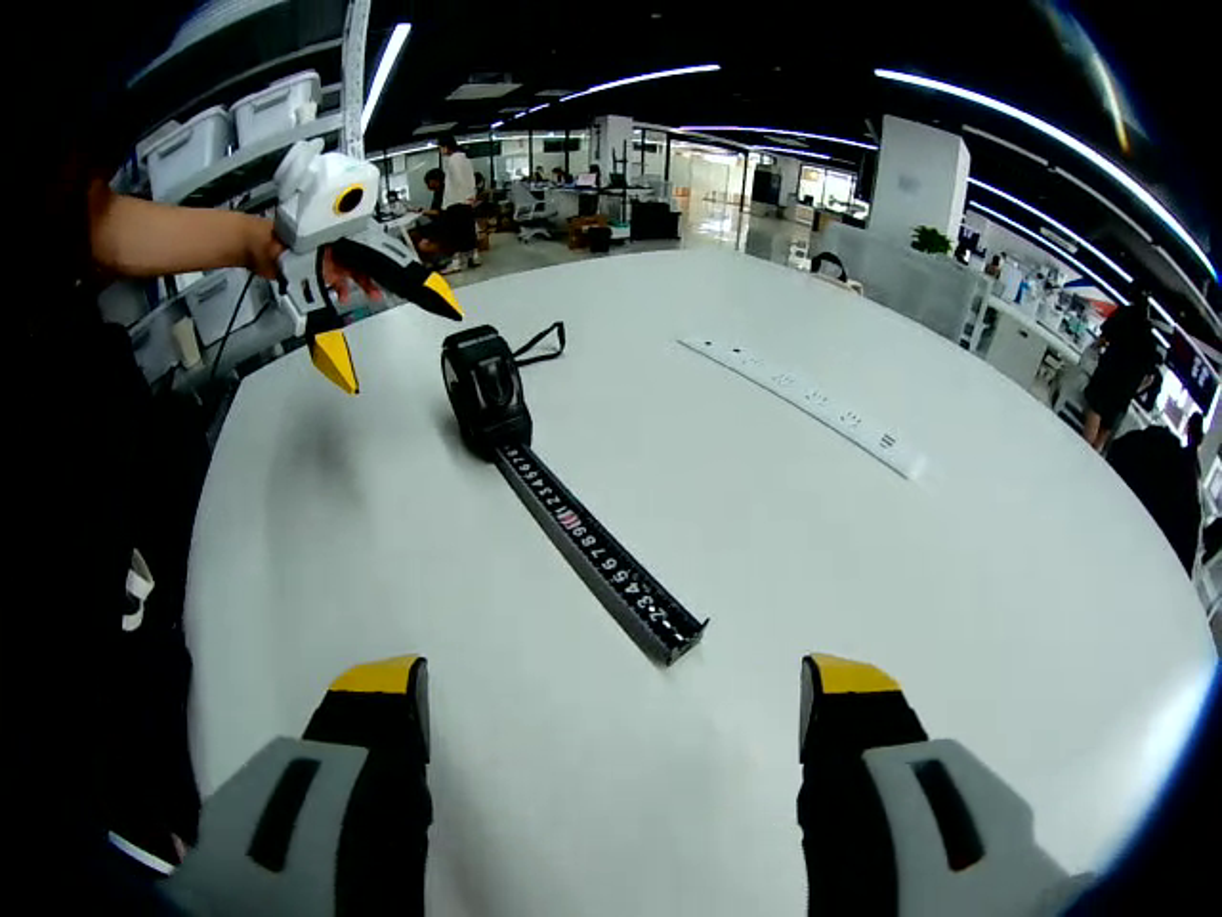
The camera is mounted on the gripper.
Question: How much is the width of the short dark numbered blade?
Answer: 0.028 m

